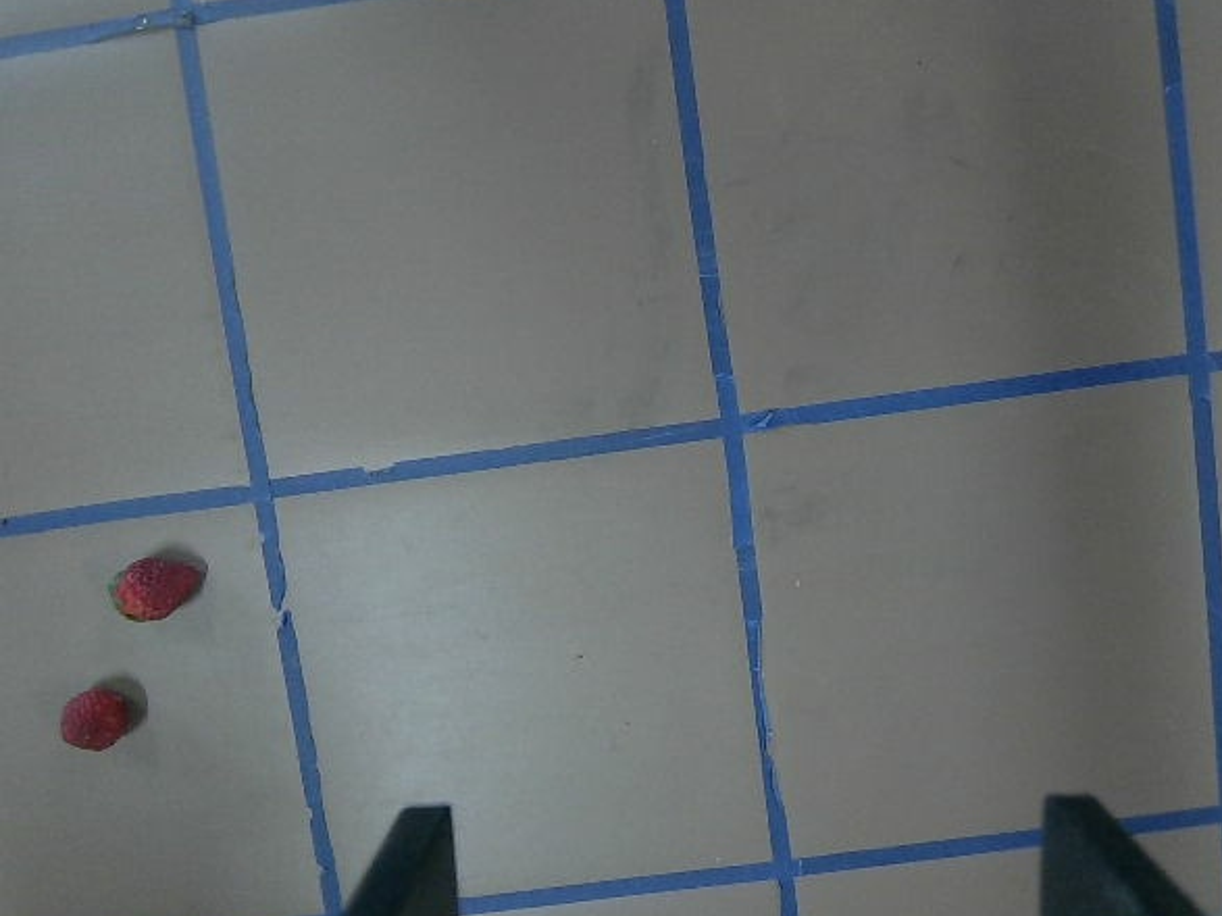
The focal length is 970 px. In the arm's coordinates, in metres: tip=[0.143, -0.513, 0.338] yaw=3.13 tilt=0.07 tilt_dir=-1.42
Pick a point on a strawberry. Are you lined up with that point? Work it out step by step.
Strawberry: pixel (155, 586)
Going straight down, the gripper lands at: (708, 564)
Error right in the picture ≈ -0.275 m
Error up in the picture ≈ -0.002 m
Picture right, in the arm's axes = (cos(yaw), sin(yaw)) = (cos(3.13), sin(3.13)) = (-1.000, 0.012)
Picture up, in the arm's axes = (-sin(yaw), cos(yaw)) = (-0.012, -1.000)
Move = error right × picture right + error up × picture up = -0.275 × (-1.000, 0.012) + (-0.002) × (-0.012, -1.000) = (0.275, -0.001) m
Target = tip + move = (0.143, -0.513) + (0.275, -0.001) = (0.418, -0.514) m
Distance to move = √(0.275² + (-0.001)²) = 0.275 m
Lined up (within 0.02 m)? 0.275 ≥ 0.02, so no
